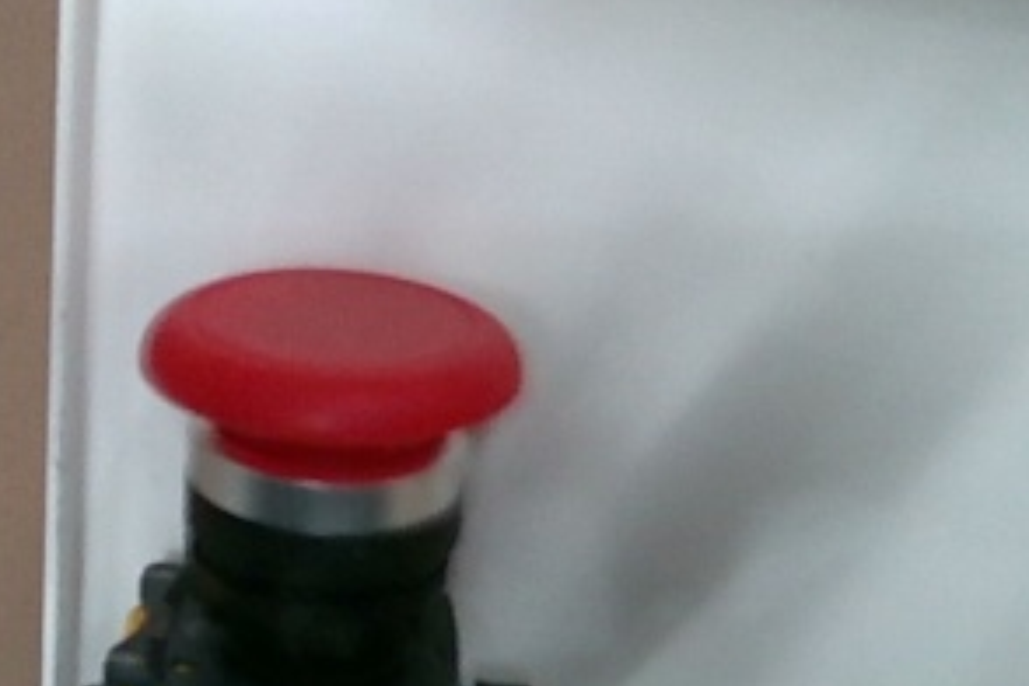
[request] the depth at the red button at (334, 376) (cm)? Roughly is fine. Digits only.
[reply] 13
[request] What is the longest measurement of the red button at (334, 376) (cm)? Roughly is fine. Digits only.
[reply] 4
